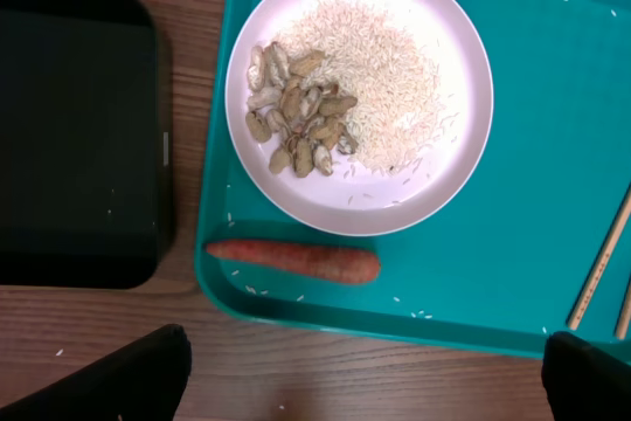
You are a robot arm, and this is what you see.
If you push the teal tray at [487, 267] toward the centre of the photo, on which side of it are you, left or right? right
Suppose the photo fades out column by column, beginning on the left. Is the teal tray at [487, 267] gone before the middle of the picture? no
